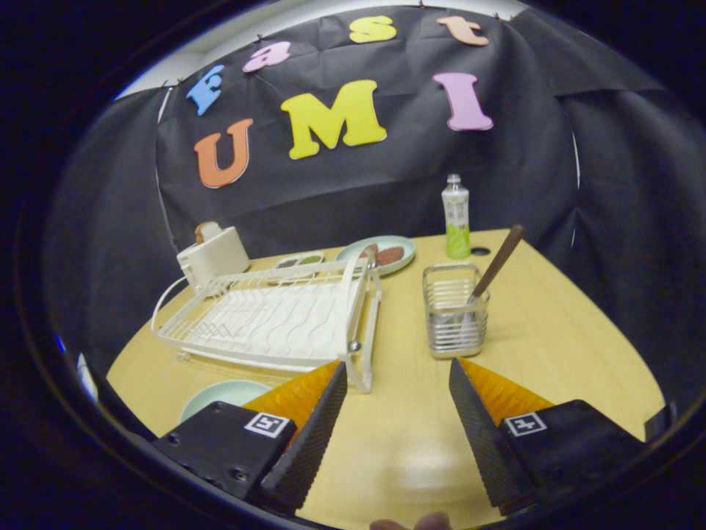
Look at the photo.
<question>Is the white dish rack at (276, 318) at less than 310 mm from the camera? Reply YES or NO.</question>
<answer>NO</answer>
<question>I'd like the distance from the camera to the bottle at (456, 217). Use mm.</question>
<answer>473</answer>
<question>Roughly how much farther back than the small dark disc at (480, 251) is the surface at (263, 265)? Use mm.</question>
<answer>271</answer>
